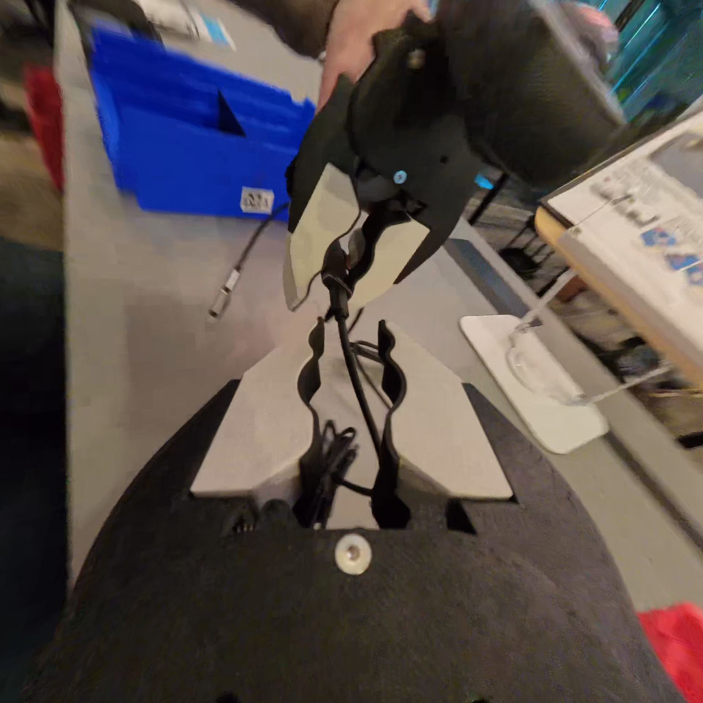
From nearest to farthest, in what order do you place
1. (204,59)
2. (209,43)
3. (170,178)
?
(170,178), (204,59), (209,43)

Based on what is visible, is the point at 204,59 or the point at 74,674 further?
the point at 204,59

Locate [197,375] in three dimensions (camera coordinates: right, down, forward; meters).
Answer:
(-0.136, 0.021, 0.259)

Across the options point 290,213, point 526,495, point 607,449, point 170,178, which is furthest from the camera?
point 607,449

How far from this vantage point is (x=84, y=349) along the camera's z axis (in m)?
0.236

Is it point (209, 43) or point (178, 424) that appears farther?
point (209, 43)

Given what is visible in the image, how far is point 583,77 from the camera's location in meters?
0.064

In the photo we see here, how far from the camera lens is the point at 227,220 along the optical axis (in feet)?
1.297

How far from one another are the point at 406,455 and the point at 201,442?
5.0 cm

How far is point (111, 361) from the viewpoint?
238 mm

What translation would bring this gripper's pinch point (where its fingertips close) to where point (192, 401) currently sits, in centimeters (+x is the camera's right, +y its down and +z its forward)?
(-13.2, 5.7, 9.2)

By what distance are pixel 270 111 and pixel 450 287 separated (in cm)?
41.9

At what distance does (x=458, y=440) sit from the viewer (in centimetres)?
7.5

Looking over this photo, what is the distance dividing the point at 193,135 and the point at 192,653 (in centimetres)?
39.3

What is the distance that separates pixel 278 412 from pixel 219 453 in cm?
1.8

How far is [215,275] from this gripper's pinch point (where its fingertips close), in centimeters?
24.7

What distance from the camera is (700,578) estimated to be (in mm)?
336

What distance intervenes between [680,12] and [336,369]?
6.279 metres

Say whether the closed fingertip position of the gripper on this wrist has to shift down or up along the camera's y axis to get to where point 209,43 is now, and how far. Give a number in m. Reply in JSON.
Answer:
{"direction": "up", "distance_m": 0.840}

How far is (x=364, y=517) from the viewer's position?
242 millimetres

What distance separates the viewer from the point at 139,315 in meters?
0.271

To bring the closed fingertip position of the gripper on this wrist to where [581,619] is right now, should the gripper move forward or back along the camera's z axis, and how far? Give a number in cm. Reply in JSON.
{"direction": "back", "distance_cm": 10.9}

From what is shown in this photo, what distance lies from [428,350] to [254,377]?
0.334 meters

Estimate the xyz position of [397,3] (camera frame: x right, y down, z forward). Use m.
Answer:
(0.023, -0.172, 0.145)

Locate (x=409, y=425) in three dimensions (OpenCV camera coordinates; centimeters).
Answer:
(1.6, 2.0, 7.8)

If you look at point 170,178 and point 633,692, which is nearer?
point 633,692

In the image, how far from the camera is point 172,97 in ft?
1.374
